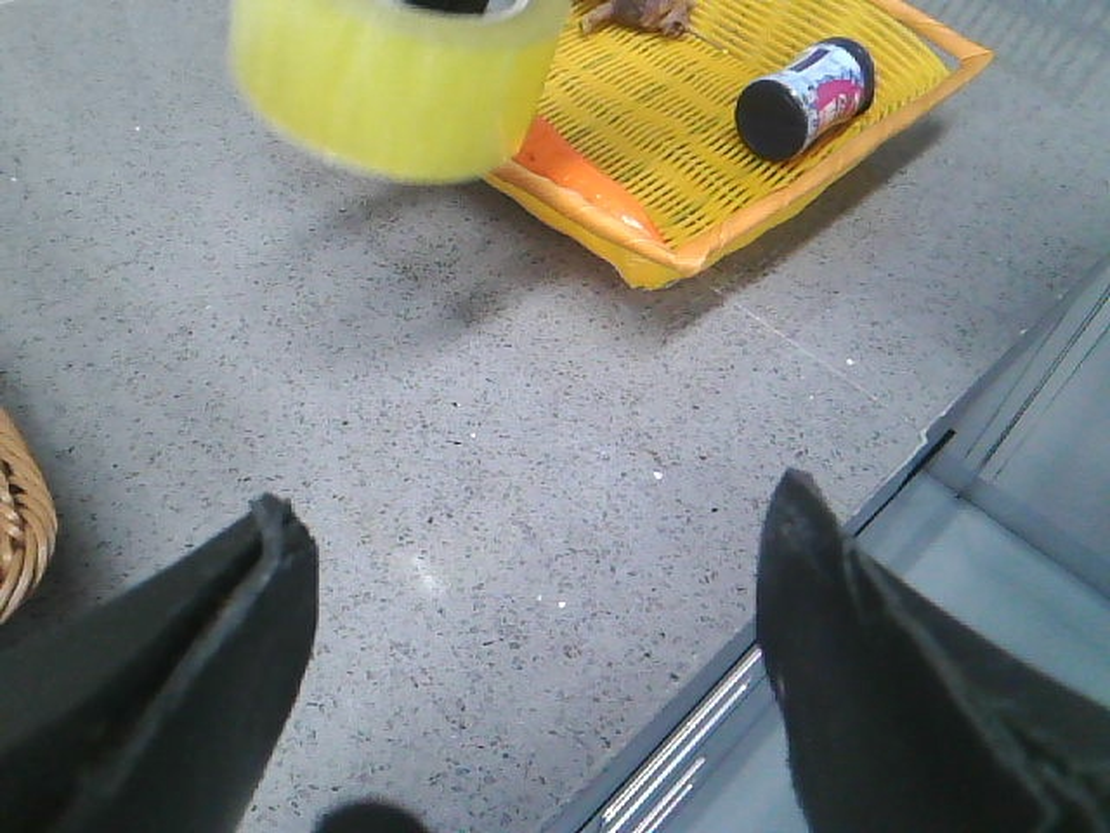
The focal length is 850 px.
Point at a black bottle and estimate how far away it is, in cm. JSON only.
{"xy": [803, 99], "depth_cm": 46.1}
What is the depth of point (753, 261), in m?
0.450
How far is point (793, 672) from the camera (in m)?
0.101
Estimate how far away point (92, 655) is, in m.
0.072
